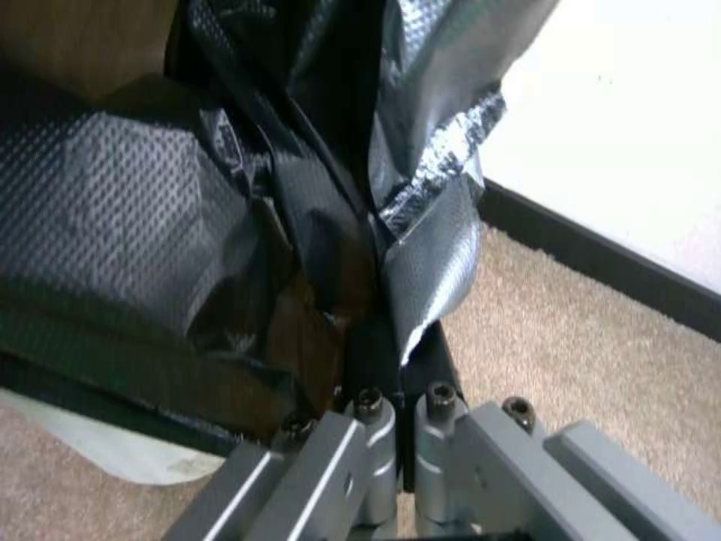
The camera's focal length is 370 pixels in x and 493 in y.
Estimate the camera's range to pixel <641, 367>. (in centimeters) 47.5
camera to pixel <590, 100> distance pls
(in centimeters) 39.8
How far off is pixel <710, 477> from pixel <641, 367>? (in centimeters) 11.1
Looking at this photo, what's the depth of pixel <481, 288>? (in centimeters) 46.4
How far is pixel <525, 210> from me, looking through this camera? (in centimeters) 48.3
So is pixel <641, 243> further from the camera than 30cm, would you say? yes
